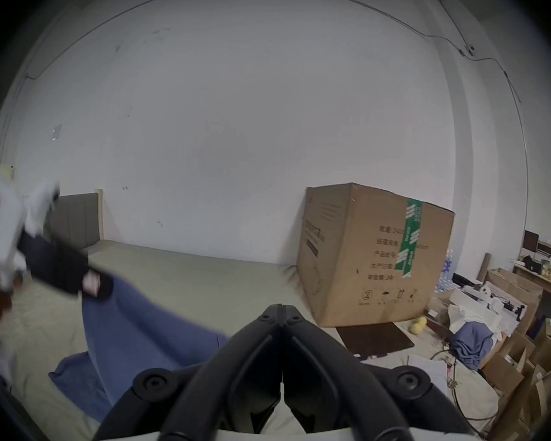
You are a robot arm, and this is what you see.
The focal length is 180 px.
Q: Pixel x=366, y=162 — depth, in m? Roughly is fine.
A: About 1.09 m
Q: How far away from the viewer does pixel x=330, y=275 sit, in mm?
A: About 563 mm
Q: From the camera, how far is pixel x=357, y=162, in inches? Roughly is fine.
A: About 43 in
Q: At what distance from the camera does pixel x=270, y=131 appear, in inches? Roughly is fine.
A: About 41 in
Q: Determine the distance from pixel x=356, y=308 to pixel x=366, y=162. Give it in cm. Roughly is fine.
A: About 94 cm
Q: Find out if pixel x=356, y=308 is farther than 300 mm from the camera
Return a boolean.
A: True
